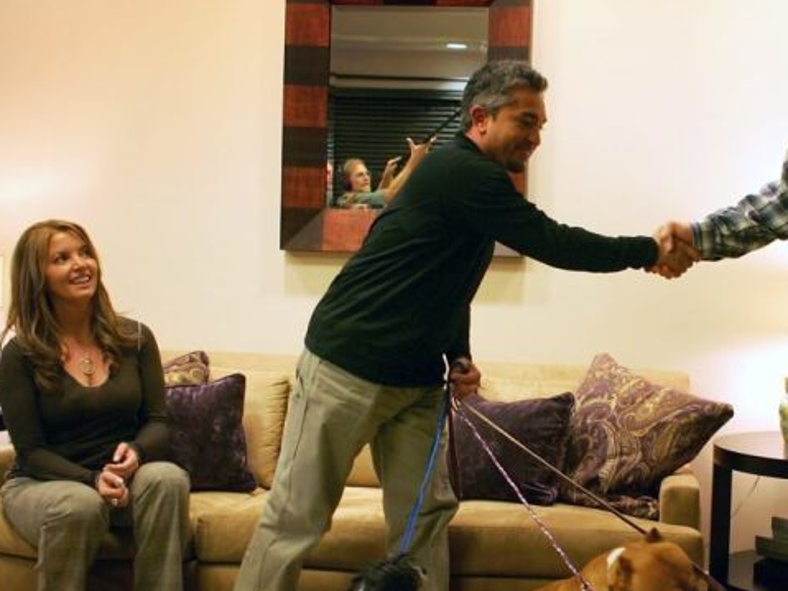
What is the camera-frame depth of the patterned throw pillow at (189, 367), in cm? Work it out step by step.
Opposite edges: (163, 369), (210, 369)
True size across the line of sight ≈ 15.0 cm
Size in the image = 210 − 163 = 47 px
Focal length ≈ 1110 px
Depth = focal length × true size ÷ size in the image = 1110 × 15.0 ÷ 47 = 354.3 cm
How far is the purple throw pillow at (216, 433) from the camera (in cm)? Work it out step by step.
Opposite edges: (233, 373), (233, 492)
True size across the line of sight ≈ 36.0 cm
Size in the image = 492 − 373 = 119 px
Depth = focal length × true size ÷ size in the image = 1110 × 36.0 ÷ 119 = 335.8 cm
